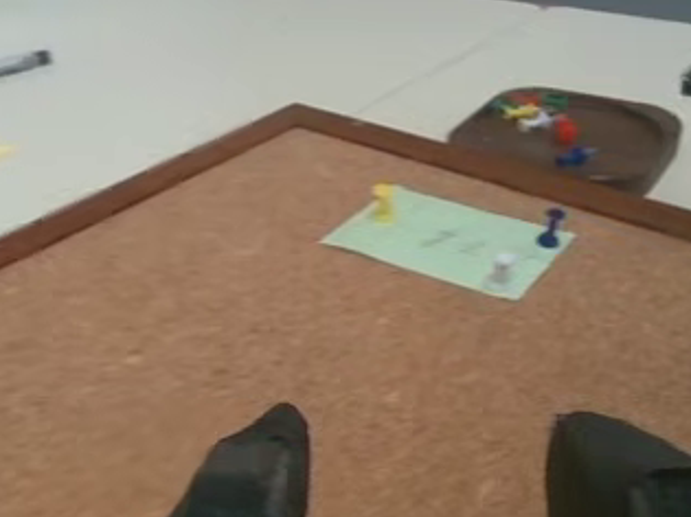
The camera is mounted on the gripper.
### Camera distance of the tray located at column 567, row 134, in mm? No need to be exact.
380 millimeters.

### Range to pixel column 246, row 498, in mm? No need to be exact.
78 millimeters.

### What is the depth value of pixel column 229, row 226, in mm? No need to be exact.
317 millimeters.

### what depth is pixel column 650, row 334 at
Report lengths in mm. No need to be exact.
249 millimeters.

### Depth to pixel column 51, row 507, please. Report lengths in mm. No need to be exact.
196 millimeters.

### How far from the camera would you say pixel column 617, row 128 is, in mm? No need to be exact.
394 millimeters.

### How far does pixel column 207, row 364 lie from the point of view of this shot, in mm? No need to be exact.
243 millimeters.

